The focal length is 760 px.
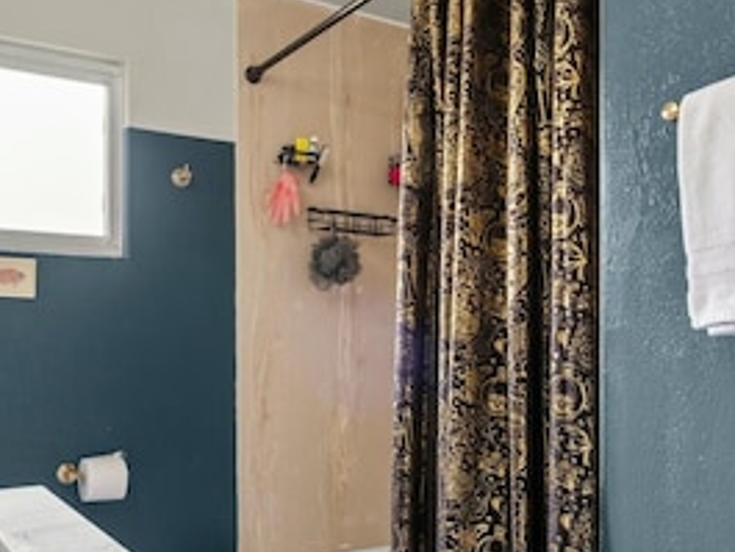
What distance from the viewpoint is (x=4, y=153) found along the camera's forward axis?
93.7 inches

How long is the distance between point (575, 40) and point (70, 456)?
1.85 metres

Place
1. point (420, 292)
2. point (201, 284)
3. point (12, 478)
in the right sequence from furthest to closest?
point (201, 284) > point (12, 478) > point (420, 292)

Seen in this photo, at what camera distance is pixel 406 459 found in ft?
5.81

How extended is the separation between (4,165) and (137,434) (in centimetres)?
96

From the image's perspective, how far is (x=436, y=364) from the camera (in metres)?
1.83

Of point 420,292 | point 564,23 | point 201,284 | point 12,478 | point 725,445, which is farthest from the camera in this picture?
point 201,284

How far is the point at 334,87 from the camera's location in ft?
9.70

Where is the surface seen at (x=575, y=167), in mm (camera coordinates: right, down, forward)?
(374, -190, 1436)

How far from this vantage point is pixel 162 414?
2.49 metres

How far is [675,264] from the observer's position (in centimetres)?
124

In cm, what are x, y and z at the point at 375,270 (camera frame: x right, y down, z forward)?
(2, -1, 303)

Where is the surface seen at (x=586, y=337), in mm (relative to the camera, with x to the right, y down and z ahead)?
(392, 116, 1394)

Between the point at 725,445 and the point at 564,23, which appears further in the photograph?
the point at 564,23

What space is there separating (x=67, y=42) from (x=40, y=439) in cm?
125

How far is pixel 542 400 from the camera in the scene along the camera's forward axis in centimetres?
154

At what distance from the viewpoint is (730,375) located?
3.78ft

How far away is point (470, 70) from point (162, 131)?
1239 millimetres

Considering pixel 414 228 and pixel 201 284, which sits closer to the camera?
pixel 414 228

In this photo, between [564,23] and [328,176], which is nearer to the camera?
[564,23]

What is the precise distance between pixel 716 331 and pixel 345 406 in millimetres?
1924

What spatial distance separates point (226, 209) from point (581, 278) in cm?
156

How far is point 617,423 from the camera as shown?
51.8 inches
